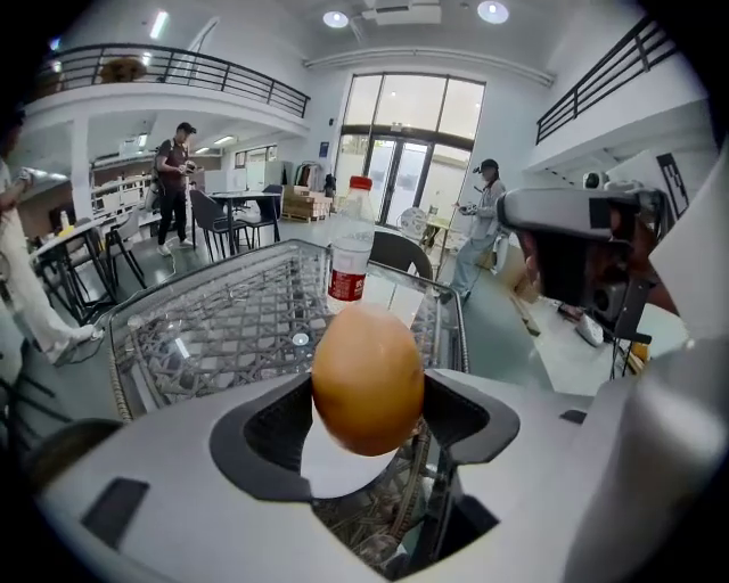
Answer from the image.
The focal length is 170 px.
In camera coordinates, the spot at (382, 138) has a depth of 3.418 m.
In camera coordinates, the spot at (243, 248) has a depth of 1.777 m.
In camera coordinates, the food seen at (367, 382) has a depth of 0.082 m.
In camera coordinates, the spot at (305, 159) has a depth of 4.056 m.
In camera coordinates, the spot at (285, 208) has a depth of 3.610 m.
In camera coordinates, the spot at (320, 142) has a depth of 3.721 m.
